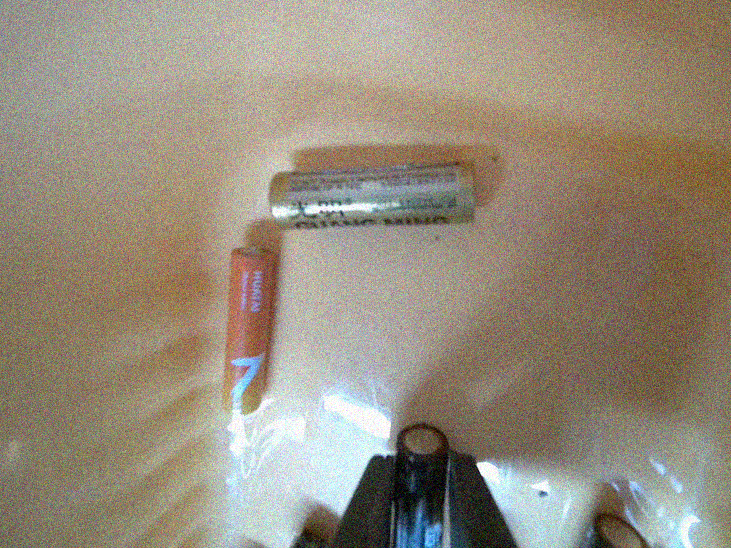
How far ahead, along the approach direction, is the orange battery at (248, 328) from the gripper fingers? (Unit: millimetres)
Roughly 16mm
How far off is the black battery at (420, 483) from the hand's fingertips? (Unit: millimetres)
Roughly 13mm
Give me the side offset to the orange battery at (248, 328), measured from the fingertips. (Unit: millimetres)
Left by 44mm
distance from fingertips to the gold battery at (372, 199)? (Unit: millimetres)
Roughly 67mm
